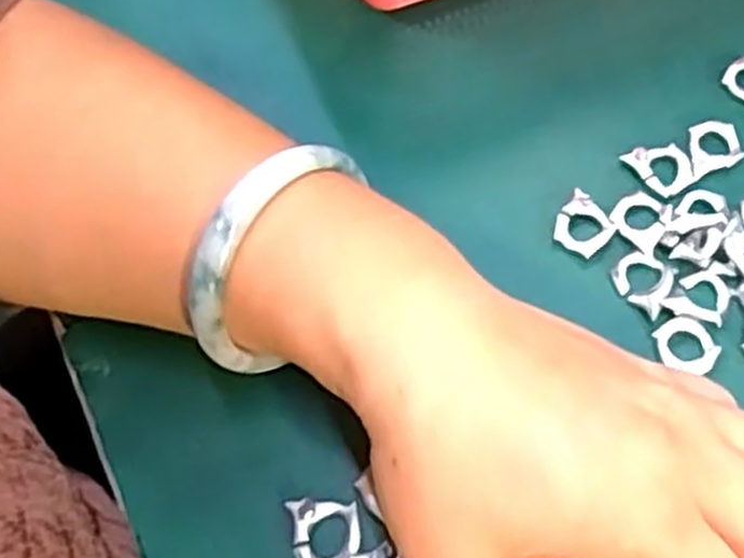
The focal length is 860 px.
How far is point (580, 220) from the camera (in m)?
0.301
